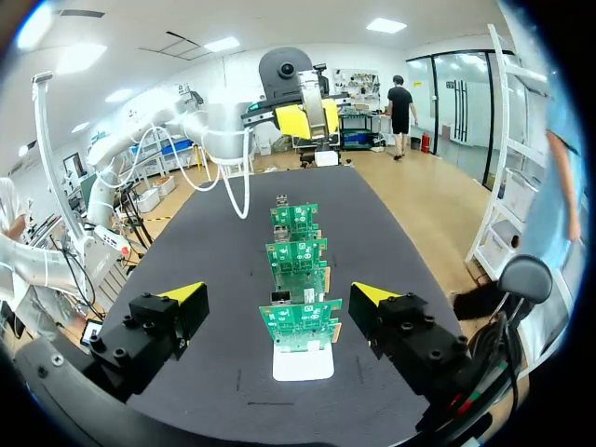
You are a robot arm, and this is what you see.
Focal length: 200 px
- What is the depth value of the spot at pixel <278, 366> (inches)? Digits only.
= 8
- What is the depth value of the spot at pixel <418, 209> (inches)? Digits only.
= 67
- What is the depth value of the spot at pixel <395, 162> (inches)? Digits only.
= 112
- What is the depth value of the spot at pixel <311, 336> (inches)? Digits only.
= 7
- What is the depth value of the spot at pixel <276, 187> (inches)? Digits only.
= 27
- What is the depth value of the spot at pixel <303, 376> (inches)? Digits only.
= 7
